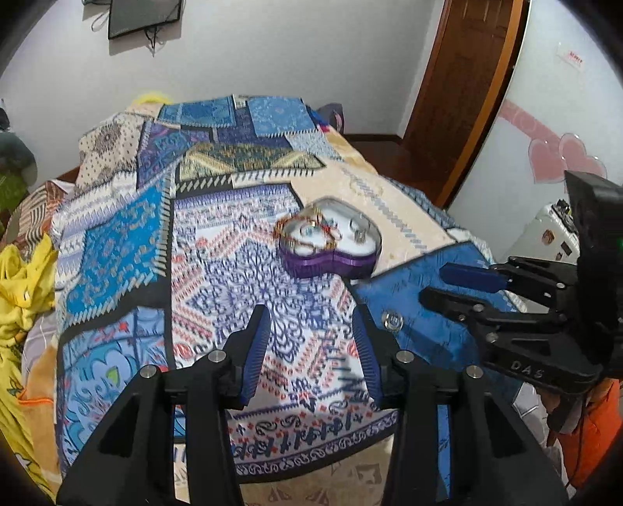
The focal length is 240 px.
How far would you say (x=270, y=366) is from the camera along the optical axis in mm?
166

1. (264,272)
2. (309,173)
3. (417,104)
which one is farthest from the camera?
(417,104)

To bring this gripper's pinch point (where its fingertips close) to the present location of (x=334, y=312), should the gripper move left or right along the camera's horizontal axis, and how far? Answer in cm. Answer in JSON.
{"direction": "right", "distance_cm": 2.1}

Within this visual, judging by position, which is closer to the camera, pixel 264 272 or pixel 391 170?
pixel 264 272

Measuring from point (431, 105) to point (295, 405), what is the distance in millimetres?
2225

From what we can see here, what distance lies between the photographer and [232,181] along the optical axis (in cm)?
32.4

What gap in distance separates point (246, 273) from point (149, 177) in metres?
0.346

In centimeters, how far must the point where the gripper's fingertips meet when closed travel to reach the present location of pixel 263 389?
7.2

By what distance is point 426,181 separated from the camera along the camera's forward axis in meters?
1.722

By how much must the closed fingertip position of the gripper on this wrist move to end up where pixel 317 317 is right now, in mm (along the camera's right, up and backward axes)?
(5, -24, -78)

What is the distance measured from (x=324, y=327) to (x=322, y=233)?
0.334 ft

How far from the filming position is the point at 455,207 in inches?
46.45

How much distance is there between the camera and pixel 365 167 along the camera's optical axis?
0.635 m

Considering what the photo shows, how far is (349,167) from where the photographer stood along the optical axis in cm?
40.9

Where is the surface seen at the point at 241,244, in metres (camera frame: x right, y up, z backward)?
(-0.079, 0.007, -0.264)

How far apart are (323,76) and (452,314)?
172.9cm

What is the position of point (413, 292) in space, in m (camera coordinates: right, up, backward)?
(0.102, -0.042, -0.225)

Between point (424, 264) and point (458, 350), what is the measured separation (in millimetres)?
104

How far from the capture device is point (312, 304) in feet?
0.714

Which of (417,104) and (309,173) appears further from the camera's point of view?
(417,104)

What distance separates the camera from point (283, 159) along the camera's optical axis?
0.380 meters

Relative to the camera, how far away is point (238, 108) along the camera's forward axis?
0.674 metres

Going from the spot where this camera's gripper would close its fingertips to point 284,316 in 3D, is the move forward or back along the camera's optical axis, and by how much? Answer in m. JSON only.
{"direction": "forward", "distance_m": 0.076}

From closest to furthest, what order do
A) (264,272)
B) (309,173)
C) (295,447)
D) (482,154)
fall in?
1. (295,447)
2. (264,272)
3. (309,173)
4. (482,154)

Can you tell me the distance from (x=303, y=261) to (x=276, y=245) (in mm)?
58

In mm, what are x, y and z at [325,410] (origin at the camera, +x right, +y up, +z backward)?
(10, -117, -148)

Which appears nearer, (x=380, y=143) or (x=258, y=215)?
(x=258, y=215)
